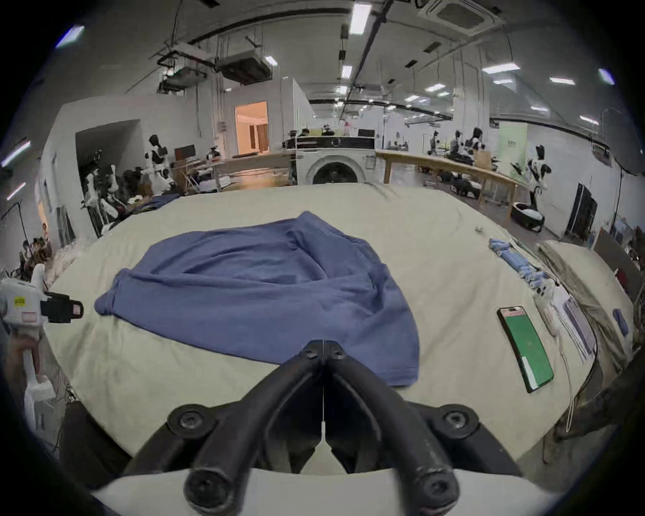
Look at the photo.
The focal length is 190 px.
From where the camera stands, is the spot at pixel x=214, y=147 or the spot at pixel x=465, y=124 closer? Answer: spot at pixel x=214, y=147
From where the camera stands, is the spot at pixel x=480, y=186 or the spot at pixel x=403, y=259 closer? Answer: spot at pixel x=403, y=259
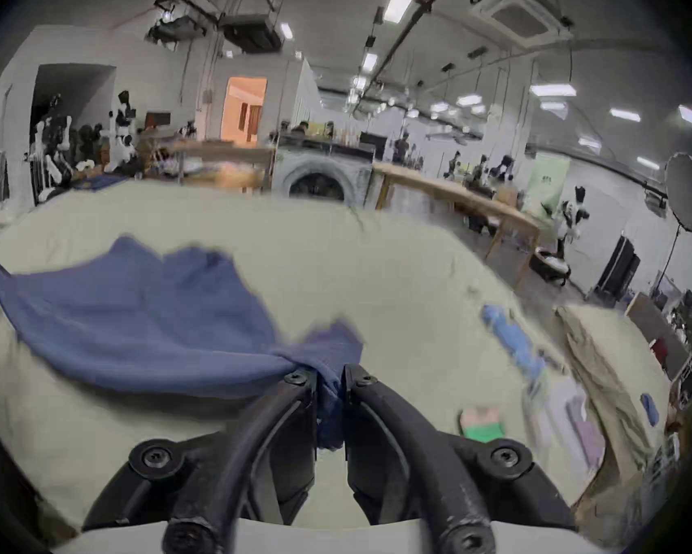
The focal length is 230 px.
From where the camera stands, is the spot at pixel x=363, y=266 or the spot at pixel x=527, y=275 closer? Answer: spot at pixel x=363, y=266
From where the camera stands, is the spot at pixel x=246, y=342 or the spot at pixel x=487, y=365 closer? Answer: spot at pixel x=246, y=342
